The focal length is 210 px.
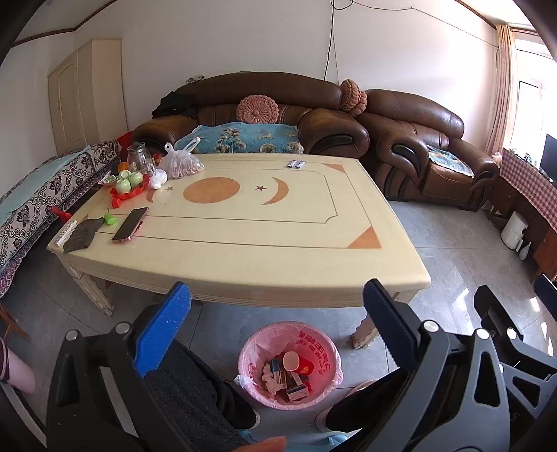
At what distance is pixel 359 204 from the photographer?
0.681m

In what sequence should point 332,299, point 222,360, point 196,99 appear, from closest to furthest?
point 332,299
point 222,360
point 196,99

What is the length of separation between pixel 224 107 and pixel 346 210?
167.2 cm

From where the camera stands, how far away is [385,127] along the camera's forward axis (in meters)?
1.341

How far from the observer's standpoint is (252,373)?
521 millimetres

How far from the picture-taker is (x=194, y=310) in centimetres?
83.9

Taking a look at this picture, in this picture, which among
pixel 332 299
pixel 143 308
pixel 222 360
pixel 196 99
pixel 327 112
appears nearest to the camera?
pixel 332 299

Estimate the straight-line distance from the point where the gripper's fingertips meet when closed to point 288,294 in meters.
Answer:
0.325

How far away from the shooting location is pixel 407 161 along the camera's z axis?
136.4 centimetres

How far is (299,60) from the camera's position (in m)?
1.680

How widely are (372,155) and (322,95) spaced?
0.734 m

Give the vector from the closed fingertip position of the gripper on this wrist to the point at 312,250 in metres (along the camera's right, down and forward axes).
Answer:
(0.080, 0.030, 0.375)

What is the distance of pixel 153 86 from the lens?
1839mm

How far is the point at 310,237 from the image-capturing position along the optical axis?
1.785ft

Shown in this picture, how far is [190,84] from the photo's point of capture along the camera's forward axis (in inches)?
67.20

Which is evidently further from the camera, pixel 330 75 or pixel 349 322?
pixel 330 75

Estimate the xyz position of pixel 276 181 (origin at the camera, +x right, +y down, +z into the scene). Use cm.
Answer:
(-0.9, -15.9, 79.5)

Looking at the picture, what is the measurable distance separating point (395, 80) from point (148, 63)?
9.251 feet

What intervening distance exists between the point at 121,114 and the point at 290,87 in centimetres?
219.3

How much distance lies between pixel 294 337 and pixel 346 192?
1.698 feet

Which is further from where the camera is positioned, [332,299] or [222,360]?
[222,360]

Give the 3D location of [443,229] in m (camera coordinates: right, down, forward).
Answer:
(1.297, 0.044, 1.324)

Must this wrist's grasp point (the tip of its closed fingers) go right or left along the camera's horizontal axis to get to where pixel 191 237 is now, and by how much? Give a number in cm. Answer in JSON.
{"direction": "left", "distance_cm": 22.9}

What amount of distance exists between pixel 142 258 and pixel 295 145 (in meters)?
1.180

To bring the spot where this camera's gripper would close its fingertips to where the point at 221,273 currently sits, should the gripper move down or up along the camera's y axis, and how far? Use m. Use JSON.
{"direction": "down", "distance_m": 0.073}

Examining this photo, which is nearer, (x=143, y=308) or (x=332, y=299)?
(x=332, y=299)

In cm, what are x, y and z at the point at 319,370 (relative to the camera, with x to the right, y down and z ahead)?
(12.1, 43.9, 52.1)
